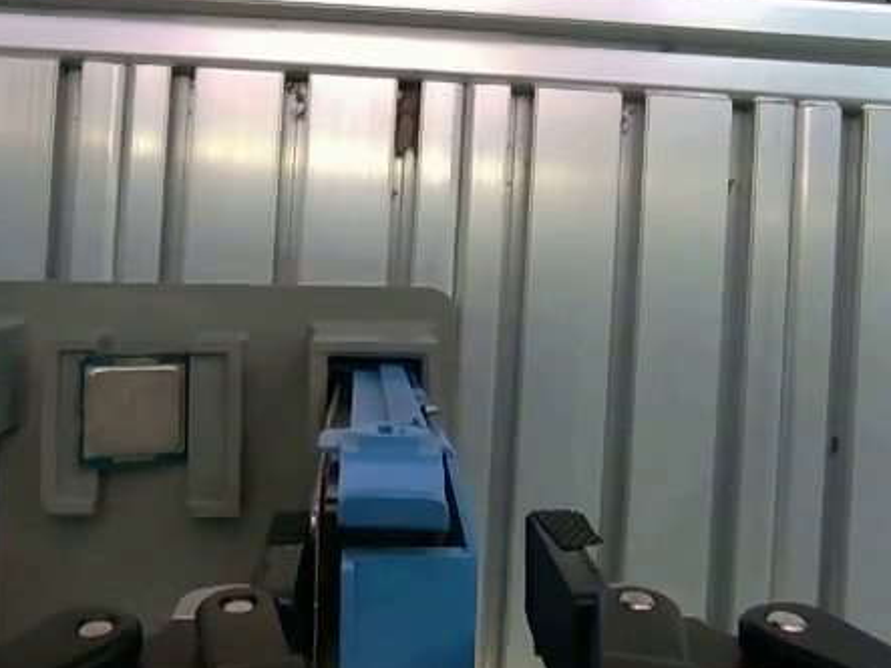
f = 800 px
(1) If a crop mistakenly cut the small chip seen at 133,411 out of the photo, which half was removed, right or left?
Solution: left
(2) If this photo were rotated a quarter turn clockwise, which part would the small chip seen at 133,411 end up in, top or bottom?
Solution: top
